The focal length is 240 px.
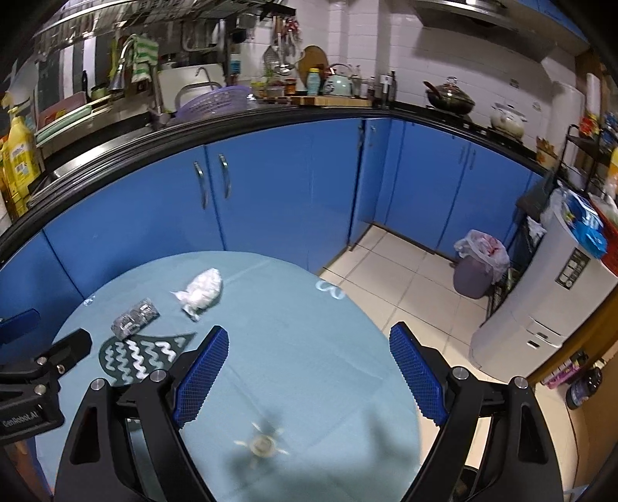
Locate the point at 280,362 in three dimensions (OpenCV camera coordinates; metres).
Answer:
(-0.031, 0.111, 0.244)

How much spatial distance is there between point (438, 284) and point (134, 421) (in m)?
1.35

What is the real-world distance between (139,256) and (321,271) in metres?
0.91

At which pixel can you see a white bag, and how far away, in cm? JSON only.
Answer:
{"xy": [495, 258], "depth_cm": 92.6}

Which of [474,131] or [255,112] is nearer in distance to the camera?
[255,112]

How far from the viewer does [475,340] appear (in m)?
0.84

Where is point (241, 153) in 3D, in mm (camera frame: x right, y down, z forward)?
(-158, -256, 504)

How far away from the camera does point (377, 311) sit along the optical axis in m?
1.03

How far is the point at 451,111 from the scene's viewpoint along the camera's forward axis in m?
1.01

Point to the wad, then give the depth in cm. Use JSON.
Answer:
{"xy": [204, 290], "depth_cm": 29.0}

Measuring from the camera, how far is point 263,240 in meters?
0.72

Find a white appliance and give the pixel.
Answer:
[541, 304]

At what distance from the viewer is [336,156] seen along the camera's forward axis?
32.79 inches

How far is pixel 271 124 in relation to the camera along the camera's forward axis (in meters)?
0.52

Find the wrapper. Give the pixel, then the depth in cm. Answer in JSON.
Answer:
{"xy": [135, 319], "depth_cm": 24.5}

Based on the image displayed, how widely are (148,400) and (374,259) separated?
4.338 feet

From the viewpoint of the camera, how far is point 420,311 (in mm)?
1032

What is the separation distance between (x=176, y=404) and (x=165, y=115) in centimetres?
84.6

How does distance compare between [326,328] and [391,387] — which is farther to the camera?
[326,328]

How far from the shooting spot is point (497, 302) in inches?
37.45

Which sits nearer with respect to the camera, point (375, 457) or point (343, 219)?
point (375, 457)
